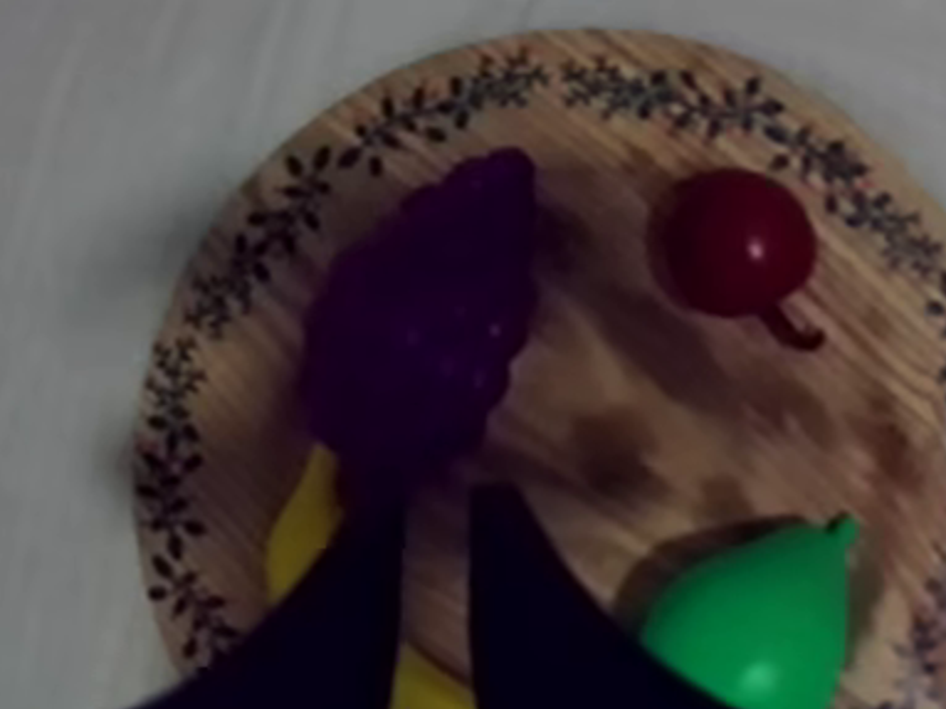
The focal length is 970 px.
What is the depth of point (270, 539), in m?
0.299
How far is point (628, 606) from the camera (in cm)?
30.4
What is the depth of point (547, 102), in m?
0.323
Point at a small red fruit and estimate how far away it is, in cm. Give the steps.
Position in the image: (734, 240)
Edges: (662, 216), (809, 273)
Apparent size = √((809 − 662)² + (273 − 216)²) = 158 px
Real size ≈ 4.9 cm
Distance = focal length × real size / apparent size = 970 × 4.9 / 158 = 30.1 cm
